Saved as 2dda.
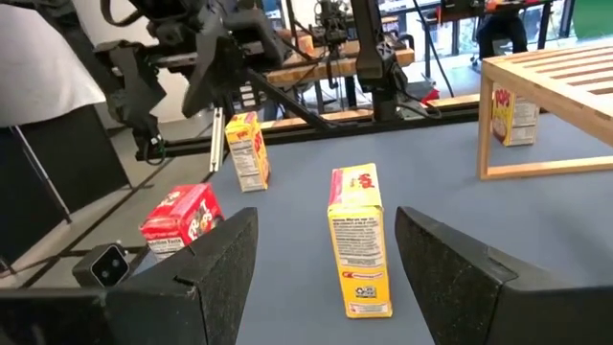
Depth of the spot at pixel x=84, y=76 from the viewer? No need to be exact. 238 centimeters
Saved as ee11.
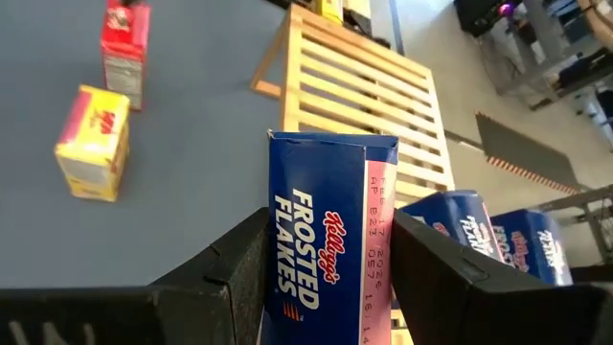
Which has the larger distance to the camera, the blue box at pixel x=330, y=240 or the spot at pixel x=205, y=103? The spot at pixel x=205, y=103
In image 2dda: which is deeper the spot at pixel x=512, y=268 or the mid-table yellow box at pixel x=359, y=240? The mid-table yellow box at pixel x=359, y=240
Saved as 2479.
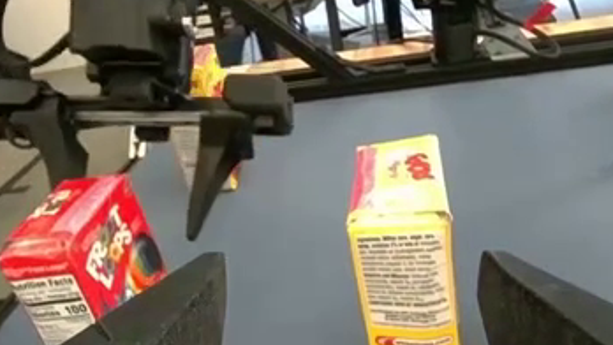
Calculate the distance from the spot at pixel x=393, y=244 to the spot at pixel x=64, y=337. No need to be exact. 18 centimeters
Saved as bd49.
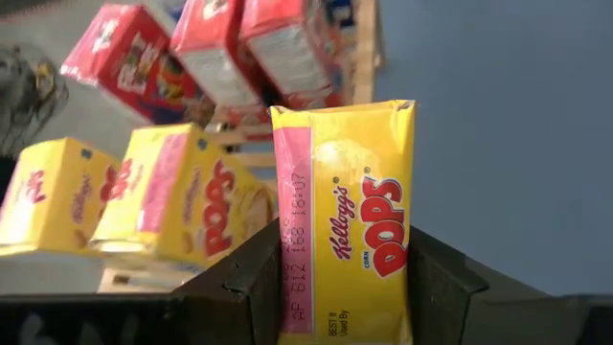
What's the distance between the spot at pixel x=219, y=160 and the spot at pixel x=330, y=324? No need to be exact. 14 centimeters
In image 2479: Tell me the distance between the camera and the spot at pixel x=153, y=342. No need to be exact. 7 centimeters
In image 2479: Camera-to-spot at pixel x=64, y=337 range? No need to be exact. 29 centimeters
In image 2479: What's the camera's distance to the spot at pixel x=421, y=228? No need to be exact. 23 centimeters
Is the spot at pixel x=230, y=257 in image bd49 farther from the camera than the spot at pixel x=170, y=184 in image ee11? No
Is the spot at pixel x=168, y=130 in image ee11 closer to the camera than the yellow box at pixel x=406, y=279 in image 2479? No
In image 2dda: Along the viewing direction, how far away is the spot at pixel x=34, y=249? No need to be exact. 220 centimeters
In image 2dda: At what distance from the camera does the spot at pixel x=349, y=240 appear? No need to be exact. 25 centimeters
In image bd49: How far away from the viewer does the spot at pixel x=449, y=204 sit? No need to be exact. 39 centimeters
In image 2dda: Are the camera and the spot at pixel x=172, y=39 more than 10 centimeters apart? Yes
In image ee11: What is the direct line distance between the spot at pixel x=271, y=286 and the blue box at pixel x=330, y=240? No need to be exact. 2 centimeters
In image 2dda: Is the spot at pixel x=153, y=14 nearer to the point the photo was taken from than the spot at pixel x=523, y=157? Yes
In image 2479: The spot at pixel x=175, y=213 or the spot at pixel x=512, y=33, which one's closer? The spot at pixel x=175, y=213
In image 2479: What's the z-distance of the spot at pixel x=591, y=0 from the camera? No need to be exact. 341 centimeters
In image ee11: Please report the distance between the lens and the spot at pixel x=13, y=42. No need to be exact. 38 centimeters
